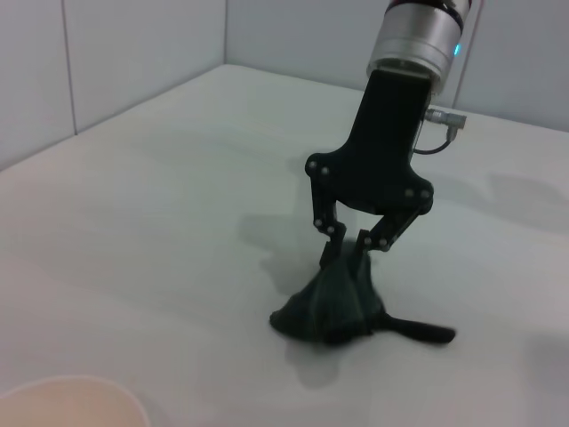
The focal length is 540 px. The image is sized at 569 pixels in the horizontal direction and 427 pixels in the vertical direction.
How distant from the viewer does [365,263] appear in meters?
0.399

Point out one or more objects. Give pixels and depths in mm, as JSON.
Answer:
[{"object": "rag", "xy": [331, 310], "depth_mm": 375}]

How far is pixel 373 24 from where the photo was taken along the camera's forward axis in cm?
83.3

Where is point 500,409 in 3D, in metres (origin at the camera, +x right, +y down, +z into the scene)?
(0.139, 0.122, 0.345)

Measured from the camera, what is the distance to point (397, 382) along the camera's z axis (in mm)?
355

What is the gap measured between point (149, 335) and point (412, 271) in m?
0.225

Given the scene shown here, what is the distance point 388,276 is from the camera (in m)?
0.454

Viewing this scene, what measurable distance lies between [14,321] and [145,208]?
16.7 cm

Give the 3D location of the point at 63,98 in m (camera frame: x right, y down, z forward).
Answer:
(-0.233, -0.128, 0.592)

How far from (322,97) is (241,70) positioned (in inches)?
6.33

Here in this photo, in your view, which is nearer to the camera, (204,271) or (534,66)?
(204,271)

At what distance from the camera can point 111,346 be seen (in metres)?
0.356

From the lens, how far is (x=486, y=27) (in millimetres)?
779

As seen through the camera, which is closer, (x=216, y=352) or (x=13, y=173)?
(x=216, y=352)

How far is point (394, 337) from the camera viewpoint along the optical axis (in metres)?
0.390

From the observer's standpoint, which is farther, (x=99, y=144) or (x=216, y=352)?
(x=99, y=144)

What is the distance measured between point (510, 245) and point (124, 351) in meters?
0.364

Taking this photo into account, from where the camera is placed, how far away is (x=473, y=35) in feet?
2.586
